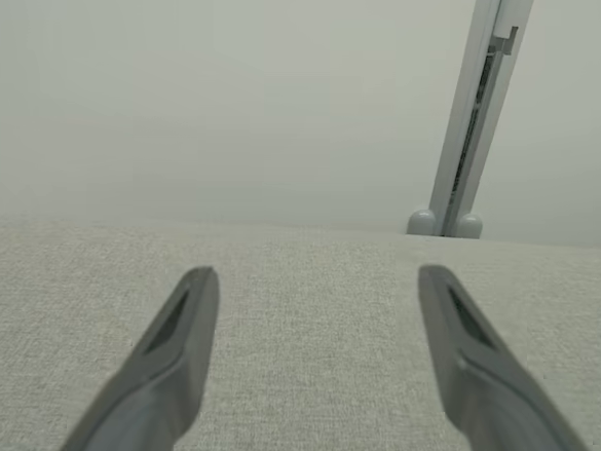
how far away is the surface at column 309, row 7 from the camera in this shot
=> I'd say 62.8 centimeters.
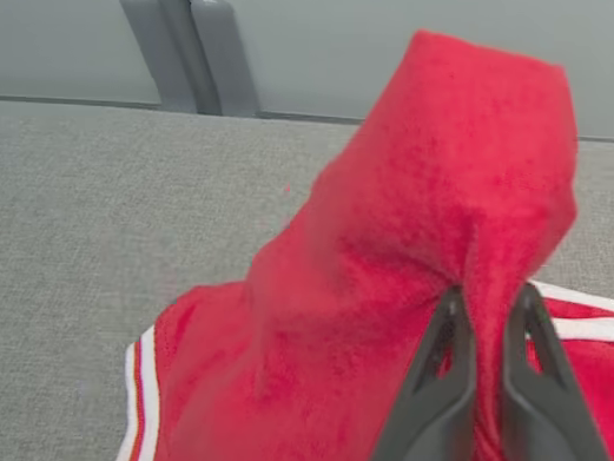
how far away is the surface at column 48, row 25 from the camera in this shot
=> I'd say 72.4 centimeters.
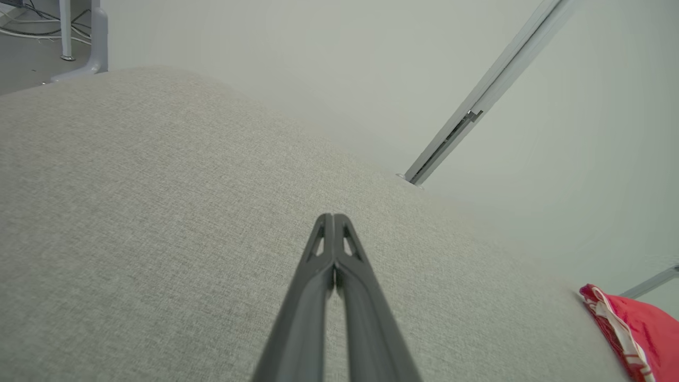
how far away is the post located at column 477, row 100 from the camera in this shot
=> I'd say 68.1 centimeters.
